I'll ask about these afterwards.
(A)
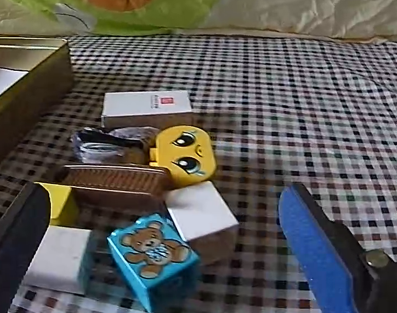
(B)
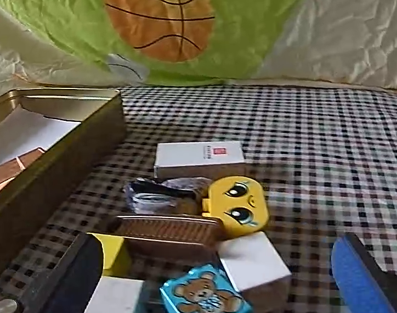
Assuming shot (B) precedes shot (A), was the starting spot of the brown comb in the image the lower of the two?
Yes.
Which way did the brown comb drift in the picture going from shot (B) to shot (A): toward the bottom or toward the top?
Toward the top.
